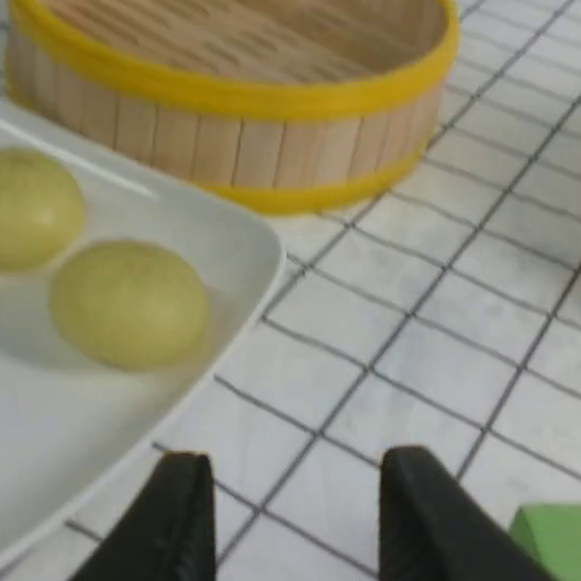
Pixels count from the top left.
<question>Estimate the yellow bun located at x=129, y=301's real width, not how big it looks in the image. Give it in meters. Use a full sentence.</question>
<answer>The yellow bun located at x=129, y=301 is approximately 0.054 meters in width.</answer>
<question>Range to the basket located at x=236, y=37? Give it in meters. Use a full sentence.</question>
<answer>The camera is separated from the basket located at x=236, y=37 by 0.512 meters.</answer>
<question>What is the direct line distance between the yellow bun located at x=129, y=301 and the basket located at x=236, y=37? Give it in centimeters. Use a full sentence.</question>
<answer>The direct distance between the yellow bun located at x=129, y=301 and the basket located at x=236, y=37 works out to 22.6 centimeters.</answer>
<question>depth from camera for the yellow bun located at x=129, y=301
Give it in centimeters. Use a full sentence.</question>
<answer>In camera coordinates, the yellow bun located at x=129, y=301 has a depth of 32.9 centimeters.</answer>
